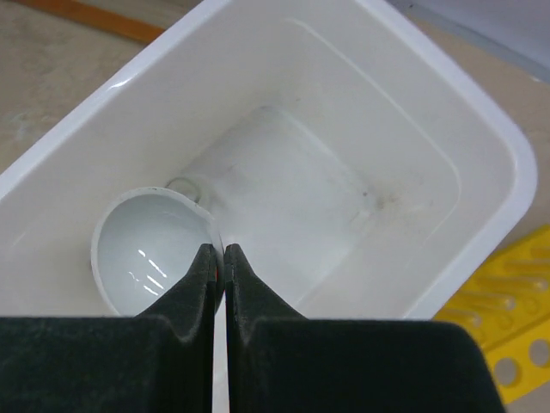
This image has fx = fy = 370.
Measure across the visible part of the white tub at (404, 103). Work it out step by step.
True size ≈ 31.4 cm
Opposite edges: (9, 166), (533, 153)
Size in pixels = √((533 - 9)² + (166 - 153)²) = 524 px
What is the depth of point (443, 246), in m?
0.241
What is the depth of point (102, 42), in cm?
42.6
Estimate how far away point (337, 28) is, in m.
0.267
